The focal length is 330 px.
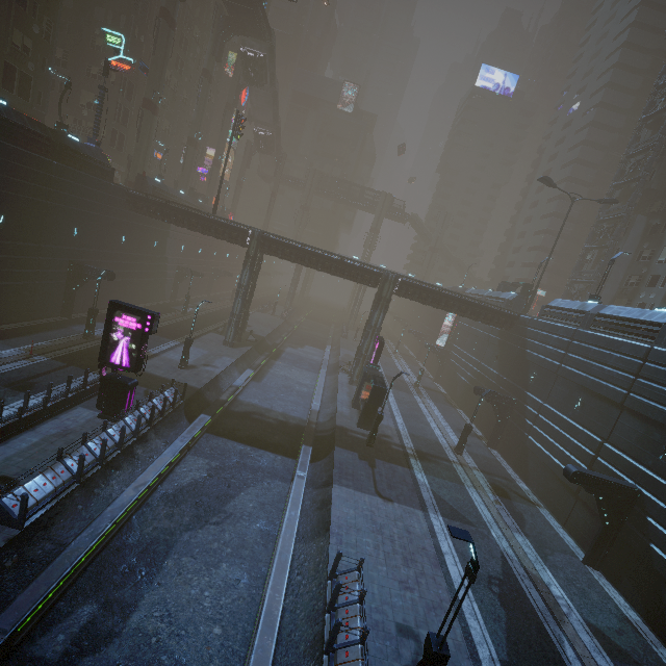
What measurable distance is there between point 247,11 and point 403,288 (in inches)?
1658

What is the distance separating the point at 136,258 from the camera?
35969 millimetres

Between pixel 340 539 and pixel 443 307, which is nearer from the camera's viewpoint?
pixel 340 539

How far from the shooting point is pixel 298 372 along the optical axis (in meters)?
36.7

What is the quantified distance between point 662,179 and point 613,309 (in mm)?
28069

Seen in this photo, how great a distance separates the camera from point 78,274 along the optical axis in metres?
27.5

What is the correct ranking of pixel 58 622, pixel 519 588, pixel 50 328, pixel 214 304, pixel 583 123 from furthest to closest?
pixel 583 123
pixel 214 304
pixel 50 328
pixel 519 588
pixel 58 622

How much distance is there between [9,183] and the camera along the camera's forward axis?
21.0m

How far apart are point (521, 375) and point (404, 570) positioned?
2167cm

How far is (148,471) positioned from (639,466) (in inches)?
948

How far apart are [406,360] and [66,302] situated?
1780 inches

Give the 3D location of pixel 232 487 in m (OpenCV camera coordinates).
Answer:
(-5.03, 7.74, 16.67)

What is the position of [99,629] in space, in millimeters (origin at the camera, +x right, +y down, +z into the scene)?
(-6736, 8536, 9602)

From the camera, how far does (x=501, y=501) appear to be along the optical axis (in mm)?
21234

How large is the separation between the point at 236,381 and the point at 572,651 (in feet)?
78.5

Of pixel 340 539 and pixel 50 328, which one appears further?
pixel 50 328

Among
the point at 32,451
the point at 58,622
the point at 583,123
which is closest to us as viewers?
the point at 58,622

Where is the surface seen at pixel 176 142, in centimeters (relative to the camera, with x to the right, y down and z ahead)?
(-2597, -3166, 5522)

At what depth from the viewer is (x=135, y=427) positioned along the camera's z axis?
53.1ft

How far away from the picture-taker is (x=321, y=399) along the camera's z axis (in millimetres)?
29328

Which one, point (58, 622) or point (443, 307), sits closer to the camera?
point (58, 622)

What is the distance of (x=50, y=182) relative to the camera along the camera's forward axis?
78.1 feet

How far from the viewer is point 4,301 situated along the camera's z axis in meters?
23.3
